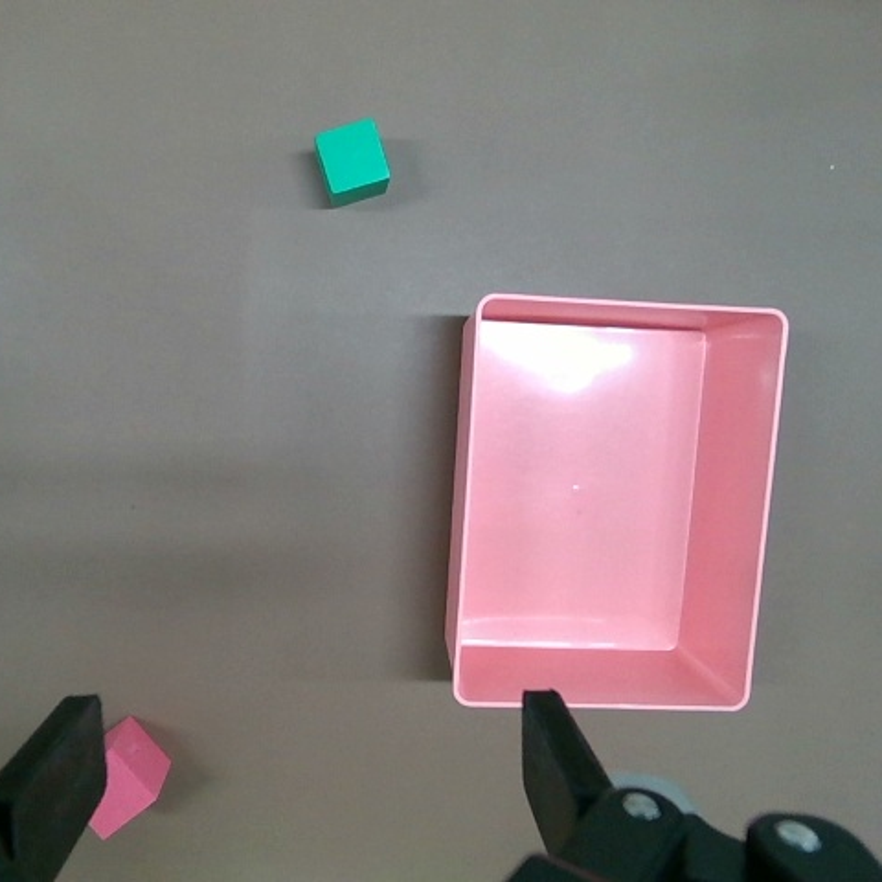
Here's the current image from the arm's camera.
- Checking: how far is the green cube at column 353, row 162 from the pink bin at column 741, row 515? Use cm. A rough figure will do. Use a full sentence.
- Measured point to point, the green cube at column 353, row 162 and the pink bin at column 741, row 515 are 43 cm apart.
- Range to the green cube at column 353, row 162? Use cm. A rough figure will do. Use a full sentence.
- The estimated depth of the green cube at column 353, row 162 from the camera is 56 cm.
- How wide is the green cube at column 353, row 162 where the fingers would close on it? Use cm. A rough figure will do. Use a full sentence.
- The green cube at column 353, row 162 has a width of 5 cm.
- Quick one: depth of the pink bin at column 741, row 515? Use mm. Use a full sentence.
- In this image, the depth of the pink bin at column 741, row 515 is roughly 584 mm.
